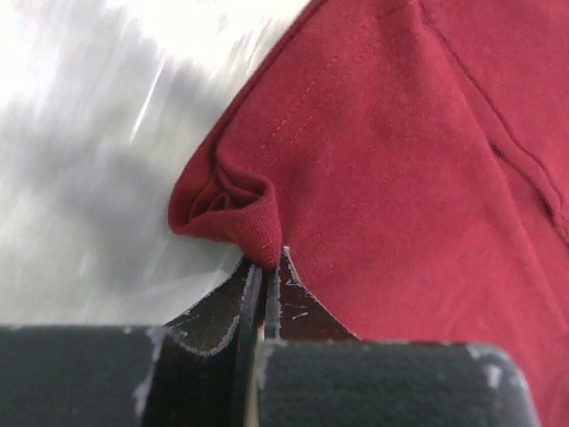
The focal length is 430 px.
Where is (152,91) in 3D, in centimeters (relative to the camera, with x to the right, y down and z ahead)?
(-3.6, -3.3, 11.5)

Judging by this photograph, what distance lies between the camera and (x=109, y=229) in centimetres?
12.4

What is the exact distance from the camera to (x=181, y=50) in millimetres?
115

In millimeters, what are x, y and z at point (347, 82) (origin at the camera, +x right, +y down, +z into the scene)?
(23, -47, 151)

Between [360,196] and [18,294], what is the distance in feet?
0.401

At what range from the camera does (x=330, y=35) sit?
5.58 inches

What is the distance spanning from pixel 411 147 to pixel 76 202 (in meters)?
0.127

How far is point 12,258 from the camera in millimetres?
114

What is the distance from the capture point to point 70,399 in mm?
31

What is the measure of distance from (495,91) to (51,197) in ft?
0.606

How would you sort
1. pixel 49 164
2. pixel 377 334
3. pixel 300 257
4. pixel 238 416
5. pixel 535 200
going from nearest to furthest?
pixel 238 416 → pixel 49 164 → pixel 300 257 → pixel 377 334 → pixel 535 200

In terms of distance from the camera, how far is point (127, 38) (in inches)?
4.23

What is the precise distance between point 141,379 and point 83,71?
9.4cm

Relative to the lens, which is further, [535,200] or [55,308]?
[535,200]

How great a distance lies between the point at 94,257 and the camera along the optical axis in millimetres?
125

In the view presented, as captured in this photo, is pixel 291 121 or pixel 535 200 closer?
pixel 291 121

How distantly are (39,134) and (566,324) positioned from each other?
0.361 metres

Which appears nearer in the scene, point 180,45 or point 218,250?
point 180,45

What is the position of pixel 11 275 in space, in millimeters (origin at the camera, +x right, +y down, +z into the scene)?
(-74, 17, 116)

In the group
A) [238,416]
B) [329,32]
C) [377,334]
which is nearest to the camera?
[238,416]

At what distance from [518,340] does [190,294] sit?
0.240 m

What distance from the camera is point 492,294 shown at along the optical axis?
9.74 inches

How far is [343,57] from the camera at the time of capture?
0.481 feet
